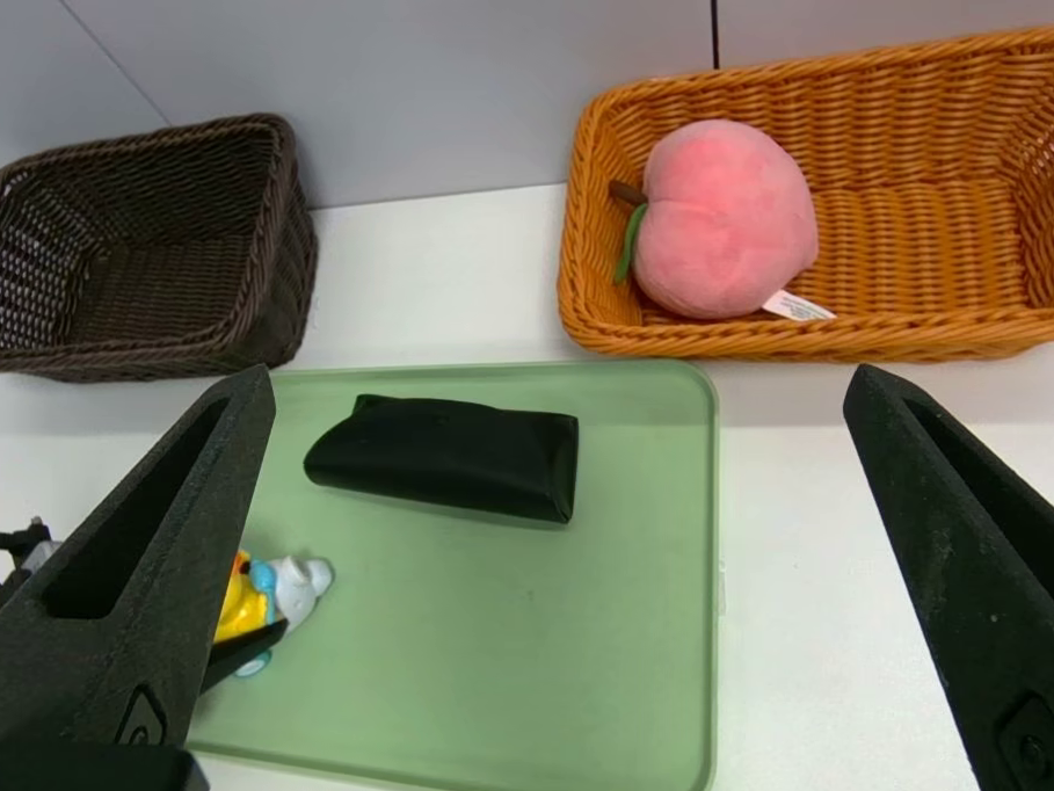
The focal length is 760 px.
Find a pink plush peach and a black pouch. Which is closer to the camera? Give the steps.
Pink plush peach: pixel (725, 241), depth: about 41.7 cm
Black pouch: pixel (452, 454), depth: about 46.4 cm
Compare the depths: 41.7 < 46.4
Closer: pink plush peach
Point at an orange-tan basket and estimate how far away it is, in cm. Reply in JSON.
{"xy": [967, 140], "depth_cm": 45.8}
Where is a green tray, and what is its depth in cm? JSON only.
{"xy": [493, 676], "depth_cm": 44.0}
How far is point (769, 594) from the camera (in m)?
0.417
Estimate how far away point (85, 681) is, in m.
0.065
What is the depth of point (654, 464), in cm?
46.6
